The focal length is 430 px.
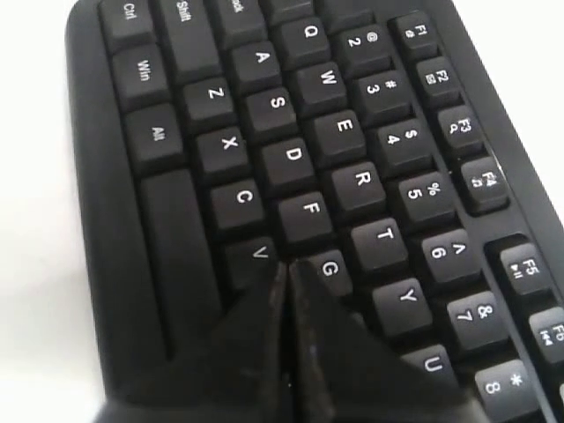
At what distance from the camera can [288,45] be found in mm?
150

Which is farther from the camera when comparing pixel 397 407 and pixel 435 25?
pixel 435 25

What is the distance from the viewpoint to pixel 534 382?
12.0 centimetres

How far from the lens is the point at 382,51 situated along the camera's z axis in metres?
0.149

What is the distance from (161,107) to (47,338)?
0.267 ft

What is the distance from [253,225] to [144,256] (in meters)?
0.034

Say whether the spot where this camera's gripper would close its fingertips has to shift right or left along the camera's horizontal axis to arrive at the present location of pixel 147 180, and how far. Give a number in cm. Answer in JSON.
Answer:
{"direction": "left", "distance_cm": 4.4}

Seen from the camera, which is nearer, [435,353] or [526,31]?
[435,353]

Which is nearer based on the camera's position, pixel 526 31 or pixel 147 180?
pixel 147 180

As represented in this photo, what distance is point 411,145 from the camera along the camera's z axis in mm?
138

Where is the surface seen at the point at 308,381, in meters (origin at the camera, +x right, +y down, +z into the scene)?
(0.004, 0.027, 0.062)

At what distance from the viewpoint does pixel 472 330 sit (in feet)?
0.400

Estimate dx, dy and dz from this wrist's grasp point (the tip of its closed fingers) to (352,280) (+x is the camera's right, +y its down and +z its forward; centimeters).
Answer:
(1.9, -0.8, 0.8)

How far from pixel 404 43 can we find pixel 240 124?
0.063 metres

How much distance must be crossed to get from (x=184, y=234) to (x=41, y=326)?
0.055m

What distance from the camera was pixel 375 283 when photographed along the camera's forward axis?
0.419 feet

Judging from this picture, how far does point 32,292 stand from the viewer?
141 mm

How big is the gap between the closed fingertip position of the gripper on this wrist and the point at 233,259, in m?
0.023

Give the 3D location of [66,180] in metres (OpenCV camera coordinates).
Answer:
(-0.075, -0.005, 0.152)

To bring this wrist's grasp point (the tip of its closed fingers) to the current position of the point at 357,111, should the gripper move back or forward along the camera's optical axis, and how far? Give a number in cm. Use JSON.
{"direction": "forward", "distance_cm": 2.4}

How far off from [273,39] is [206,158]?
0.164 ft

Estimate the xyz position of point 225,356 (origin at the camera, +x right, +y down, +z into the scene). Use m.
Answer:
(-0.009, 0.026, 0.069)

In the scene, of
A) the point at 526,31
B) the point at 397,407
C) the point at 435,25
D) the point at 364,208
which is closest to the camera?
the point at 397,407

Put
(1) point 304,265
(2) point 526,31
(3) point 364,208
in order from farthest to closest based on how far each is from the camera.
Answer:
(2) point 526,31
(3) point 364,208
(1) point 304,265

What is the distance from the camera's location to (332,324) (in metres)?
0.082

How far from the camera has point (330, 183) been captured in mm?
135

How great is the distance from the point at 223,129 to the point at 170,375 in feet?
0.301
